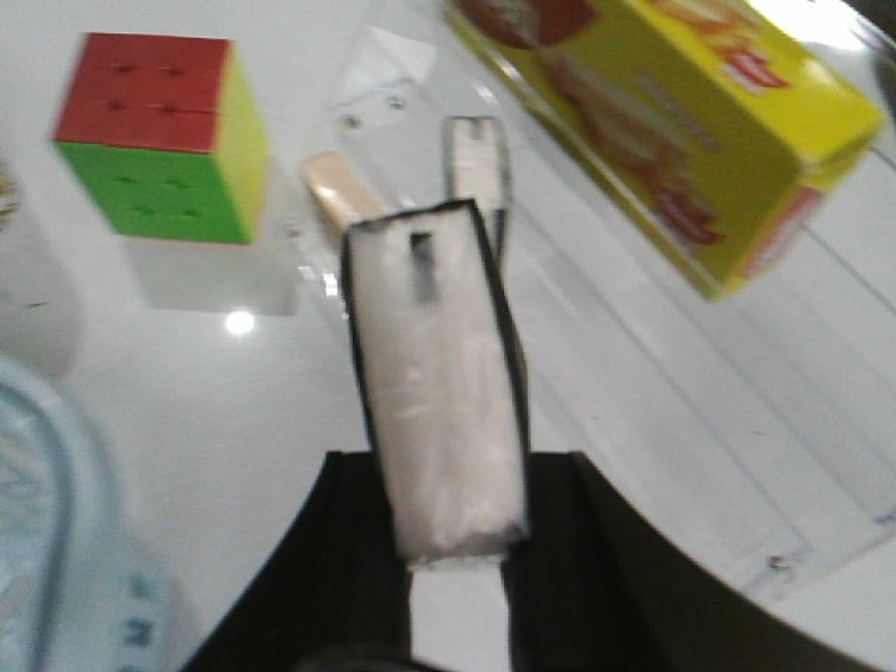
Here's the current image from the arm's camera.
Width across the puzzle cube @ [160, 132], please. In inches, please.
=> About 4.9 in.
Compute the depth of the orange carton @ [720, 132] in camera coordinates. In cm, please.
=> About 23.7 cm.
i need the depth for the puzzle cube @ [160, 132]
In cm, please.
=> About 38.4 cm.
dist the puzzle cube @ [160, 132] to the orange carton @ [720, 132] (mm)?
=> About 293 mm.
